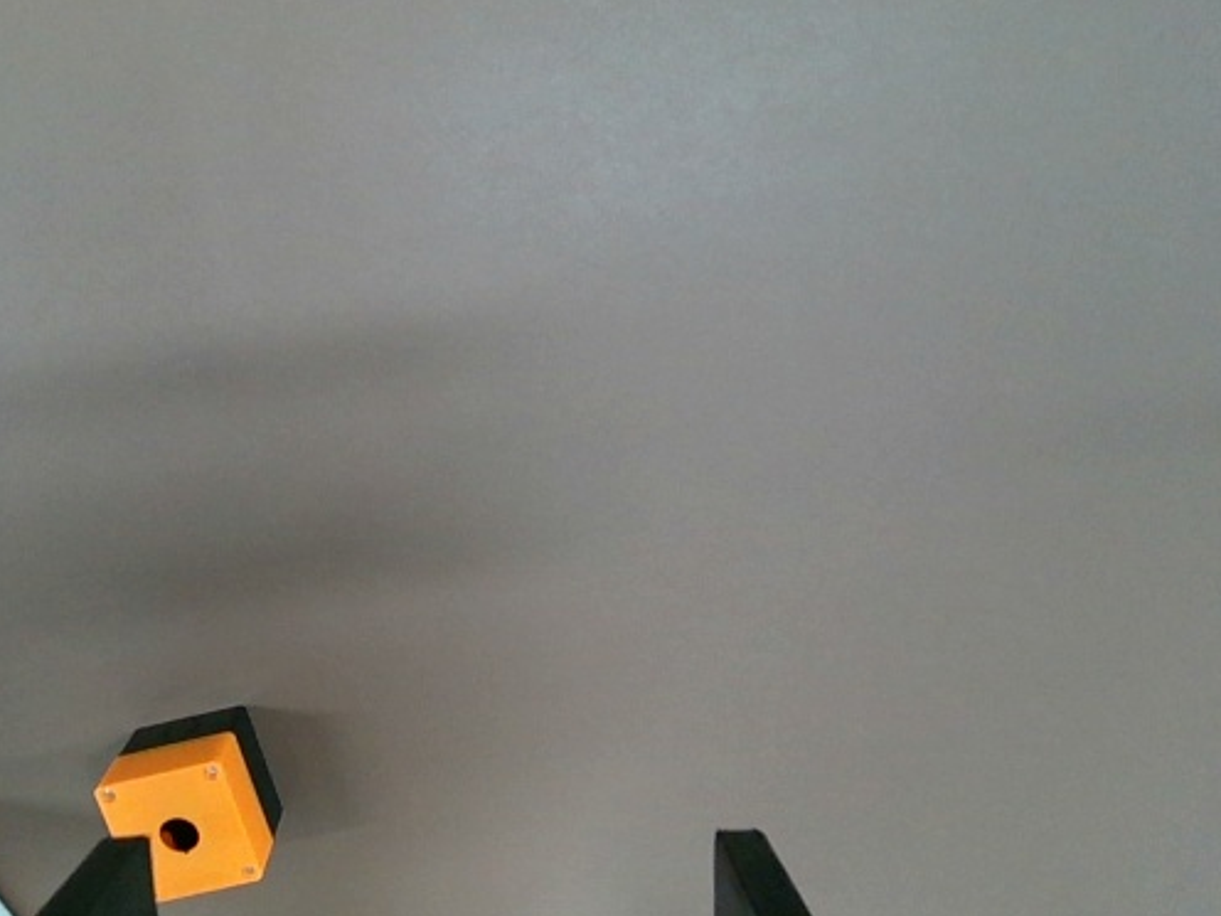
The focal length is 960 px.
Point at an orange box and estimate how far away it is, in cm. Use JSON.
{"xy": [188, 786], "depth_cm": 50.6}
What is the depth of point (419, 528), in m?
0.534
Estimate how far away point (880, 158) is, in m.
0.482
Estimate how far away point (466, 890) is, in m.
0.602
